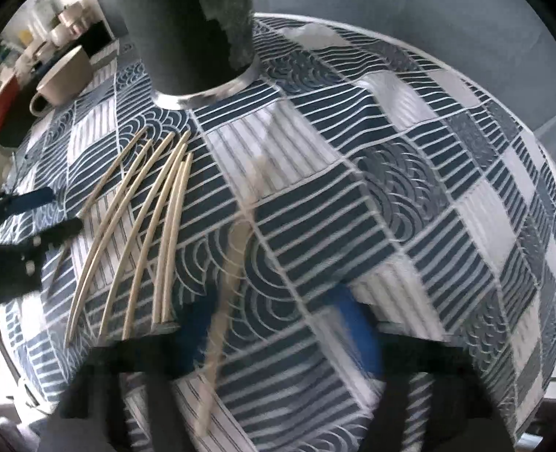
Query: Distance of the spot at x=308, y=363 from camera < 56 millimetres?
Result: no
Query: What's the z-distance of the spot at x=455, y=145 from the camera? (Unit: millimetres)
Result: about 162 millimetres
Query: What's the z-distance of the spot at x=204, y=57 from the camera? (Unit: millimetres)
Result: about 132 millimetres
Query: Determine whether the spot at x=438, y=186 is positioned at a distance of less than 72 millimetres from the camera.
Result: no
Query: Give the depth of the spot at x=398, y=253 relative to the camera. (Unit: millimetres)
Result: about 130 millimetres
